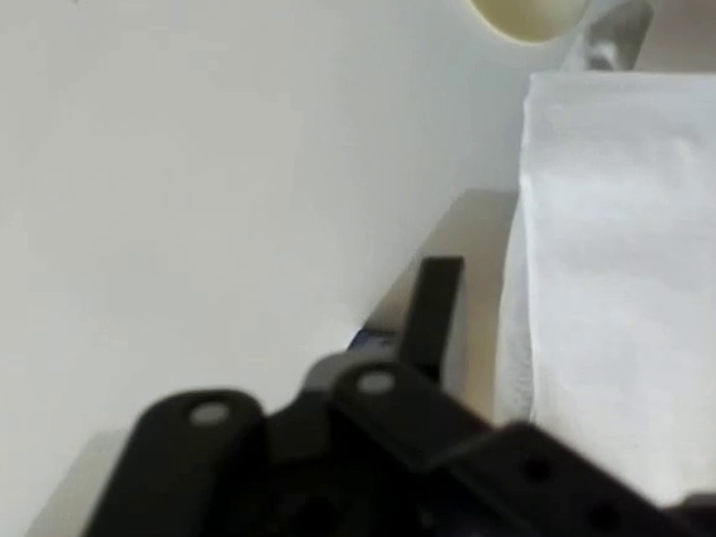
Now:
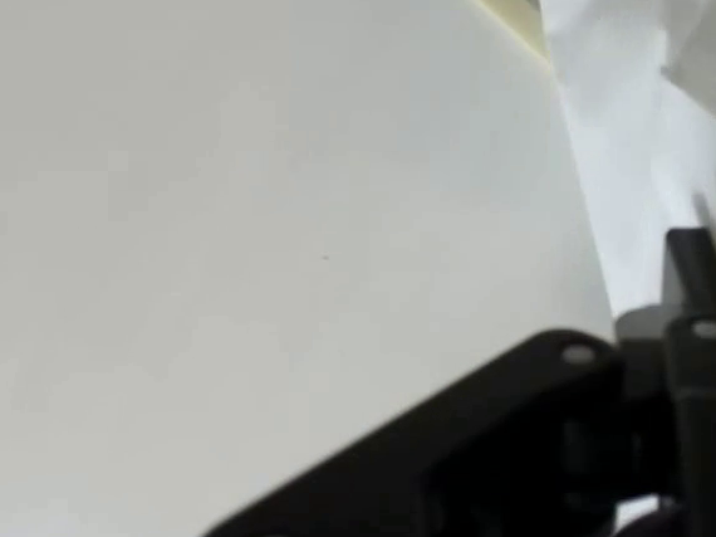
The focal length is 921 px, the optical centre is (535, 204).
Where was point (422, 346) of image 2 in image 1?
[179, 101]
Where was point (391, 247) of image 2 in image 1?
out of view
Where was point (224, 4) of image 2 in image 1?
out of view
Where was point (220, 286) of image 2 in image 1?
out of view
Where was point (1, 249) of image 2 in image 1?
out of view
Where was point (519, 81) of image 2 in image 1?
out of view
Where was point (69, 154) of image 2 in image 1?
out of view
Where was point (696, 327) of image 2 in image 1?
on the gripper
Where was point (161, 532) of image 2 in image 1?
out of view
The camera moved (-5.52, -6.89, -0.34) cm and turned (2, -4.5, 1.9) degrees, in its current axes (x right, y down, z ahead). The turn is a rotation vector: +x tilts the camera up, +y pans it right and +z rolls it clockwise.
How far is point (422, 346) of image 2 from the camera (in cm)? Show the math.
Match in image 1: (179, 101)
Lens distortion: small
Without the rotation = (179, 101) rotated by (-2, 4.5, -1.9) degrees = (258, 146)
Shift in y = 146 - 346 = -200 px
Pixels from centre = 146 - 204 = -58 px
Depth = (focal length * move down - pixels from centre * move ahead) / shift = (921 * (-6.89) - (-58) * (-0.34)) / (-200) = (-6345.69 - 19.72) / (-200) = -6365.41 / (-200) = 31.8 cm
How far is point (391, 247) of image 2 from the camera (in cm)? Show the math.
Match in image 1: out of view, so can't triangulate
Estimated depth: about 30.7 cm
